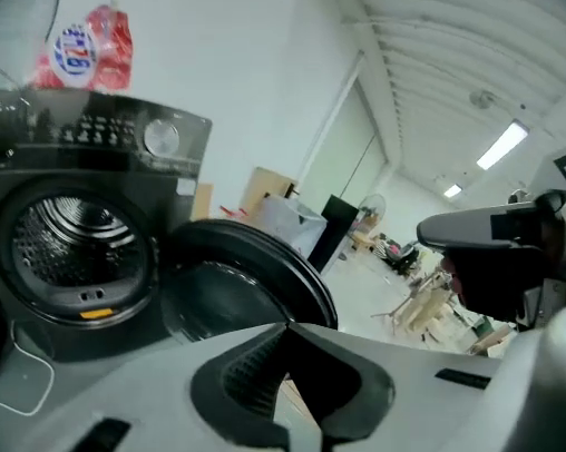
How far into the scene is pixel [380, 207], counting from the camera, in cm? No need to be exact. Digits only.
302
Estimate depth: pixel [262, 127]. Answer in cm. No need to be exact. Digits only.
127
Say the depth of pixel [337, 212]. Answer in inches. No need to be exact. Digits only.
78
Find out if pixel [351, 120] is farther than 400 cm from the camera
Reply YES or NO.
NO.
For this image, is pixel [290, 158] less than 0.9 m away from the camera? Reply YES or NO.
NO.
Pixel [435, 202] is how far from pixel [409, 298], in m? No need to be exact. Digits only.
3.93
